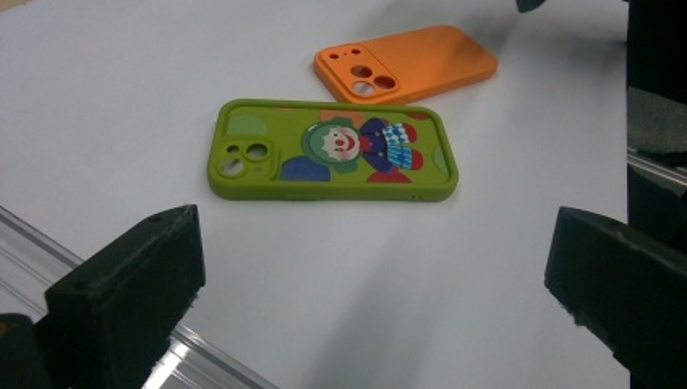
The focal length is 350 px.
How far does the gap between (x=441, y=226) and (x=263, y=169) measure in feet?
0.351

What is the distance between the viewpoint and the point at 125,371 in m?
0.060

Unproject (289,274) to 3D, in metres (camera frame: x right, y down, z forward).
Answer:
(-0.026, 0.041, 0.176)

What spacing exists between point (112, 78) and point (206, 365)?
21.5 cm

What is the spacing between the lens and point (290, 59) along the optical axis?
28.7 centimetres

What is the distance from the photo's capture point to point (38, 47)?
26.3cm

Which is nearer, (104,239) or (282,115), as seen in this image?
(104,239)

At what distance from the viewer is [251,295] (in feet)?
0.550

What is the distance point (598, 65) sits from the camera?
0.335 meters

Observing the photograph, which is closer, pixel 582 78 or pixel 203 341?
pixel 203 341

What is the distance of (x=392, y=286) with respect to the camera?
178mm

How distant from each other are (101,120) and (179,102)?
0.160ft

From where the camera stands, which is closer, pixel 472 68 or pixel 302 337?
pixel 302 337

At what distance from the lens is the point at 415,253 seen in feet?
0.626

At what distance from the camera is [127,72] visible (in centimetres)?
25.6

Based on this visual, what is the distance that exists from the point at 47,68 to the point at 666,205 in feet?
1.846

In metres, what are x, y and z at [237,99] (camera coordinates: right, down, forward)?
(-0.068, -0.061, 0.229)
